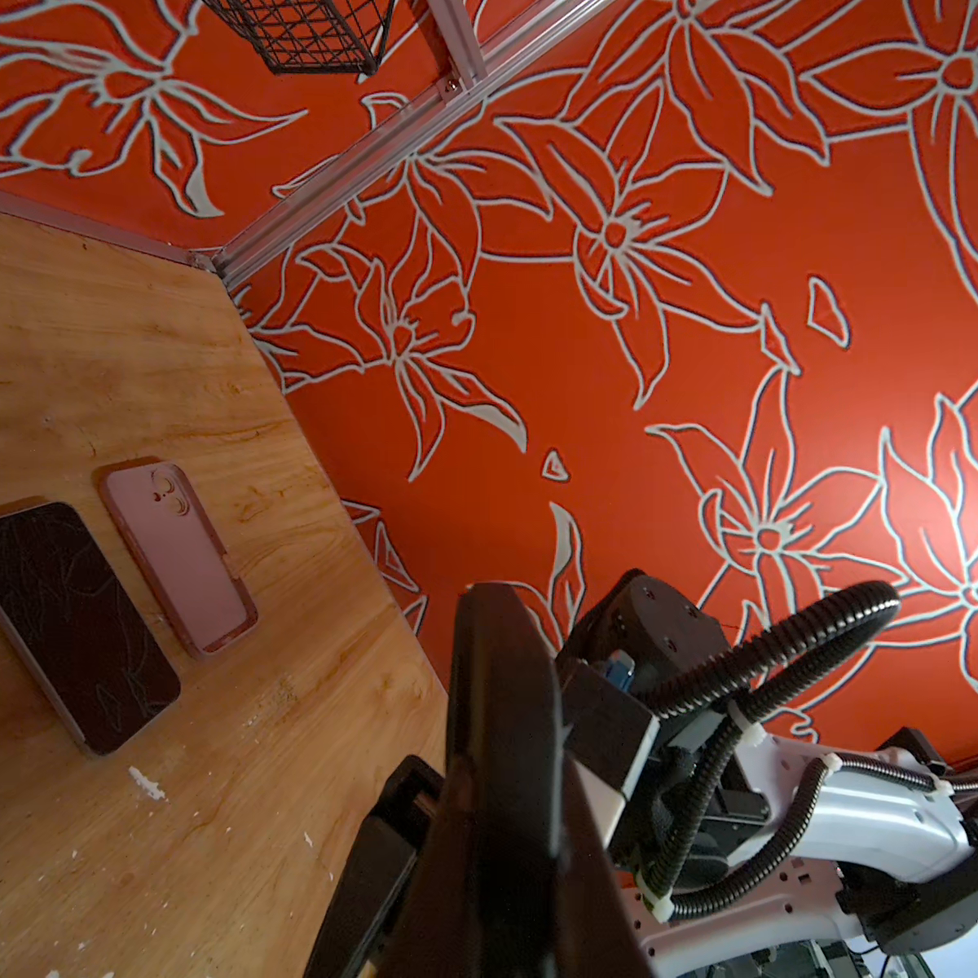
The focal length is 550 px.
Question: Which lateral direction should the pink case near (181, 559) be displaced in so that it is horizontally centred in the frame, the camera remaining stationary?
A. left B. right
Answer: B. right

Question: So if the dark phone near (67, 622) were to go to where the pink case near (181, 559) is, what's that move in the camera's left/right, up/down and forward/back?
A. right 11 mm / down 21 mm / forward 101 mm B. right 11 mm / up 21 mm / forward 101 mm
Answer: B. right 11 mm / up 21 mm / forward 101 mm

